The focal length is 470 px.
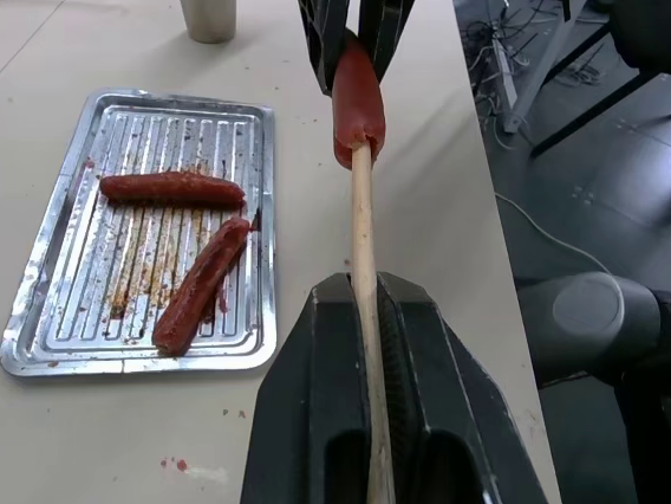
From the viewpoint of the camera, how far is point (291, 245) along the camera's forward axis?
0.939ft

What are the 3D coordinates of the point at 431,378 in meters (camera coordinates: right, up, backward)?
(0.013, -0.017, -0.063)

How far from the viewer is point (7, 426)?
0.208 metres

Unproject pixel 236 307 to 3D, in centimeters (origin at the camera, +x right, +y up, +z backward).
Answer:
(-5.4, -3.0, -25.2)

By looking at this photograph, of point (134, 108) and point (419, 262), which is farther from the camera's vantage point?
point (134, 108)

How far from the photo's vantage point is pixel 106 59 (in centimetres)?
40.0

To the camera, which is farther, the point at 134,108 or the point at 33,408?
the point at 134,108

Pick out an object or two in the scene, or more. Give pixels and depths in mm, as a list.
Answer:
- cup (208, 2): 396 mm
- tray (34, 329): 235 mm
- wooden skewer (359, 245): 99 mm

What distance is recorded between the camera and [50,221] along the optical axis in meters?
0.272

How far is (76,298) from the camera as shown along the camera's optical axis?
0.247m

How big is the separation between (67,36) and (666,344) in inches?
22.88

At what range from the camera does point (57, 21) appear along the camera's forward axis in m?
0.435

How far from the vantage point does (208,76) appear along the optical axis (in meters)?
0.395

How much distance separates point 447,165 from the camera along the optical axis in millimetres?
350

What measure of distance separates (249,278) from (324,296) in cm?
19.2

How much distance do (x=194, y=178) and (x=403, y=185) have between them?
0.142 metres

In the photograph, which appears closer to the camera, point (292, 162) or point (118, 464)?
point (118, 464)

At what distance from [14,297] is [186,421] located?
12.4 cm
